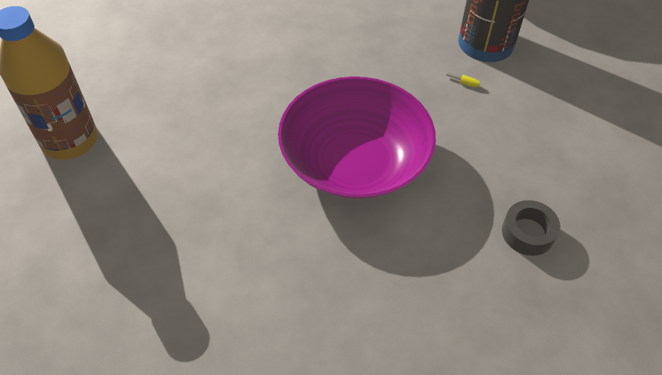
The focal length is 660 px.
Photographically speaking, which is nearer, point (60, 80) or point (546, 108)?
point (60, 80)

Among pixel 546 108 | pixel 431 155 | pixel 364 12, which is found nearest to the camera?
pixel 431 155

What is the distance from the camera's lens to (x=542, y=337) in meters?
0.56

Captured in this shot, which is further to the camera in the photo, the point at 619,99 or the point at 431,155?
the point at 619,99

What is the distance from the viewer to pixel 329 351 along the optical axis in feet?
1.81

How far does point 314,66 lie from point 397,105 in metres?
0.13

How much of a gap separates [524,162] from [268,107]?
0.28m

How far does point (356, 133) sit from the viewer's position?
2.259ft

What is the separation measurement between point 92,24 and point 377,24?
0.34 metres

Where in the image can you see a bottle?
(44,87)

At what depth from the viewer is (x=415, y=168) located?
63.5cm

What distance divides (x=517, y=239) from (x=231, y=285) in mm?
262

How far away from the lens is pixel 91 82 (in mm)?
735

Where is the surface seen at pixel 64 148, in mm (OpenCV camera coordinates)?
(-266, -39, 656)

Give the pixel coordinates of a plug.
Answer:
[465, 80]

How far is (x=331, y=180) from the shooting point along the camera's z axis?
65.2 cm

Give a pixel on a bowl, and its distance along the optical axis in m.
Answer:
[357, 137], 0.686 m

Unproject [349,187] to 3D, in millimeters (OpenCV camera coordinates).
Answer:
(18, 0, 647)

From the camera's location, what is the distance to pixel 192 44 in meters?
0.77

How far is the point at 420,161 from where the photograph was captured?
0.64 m
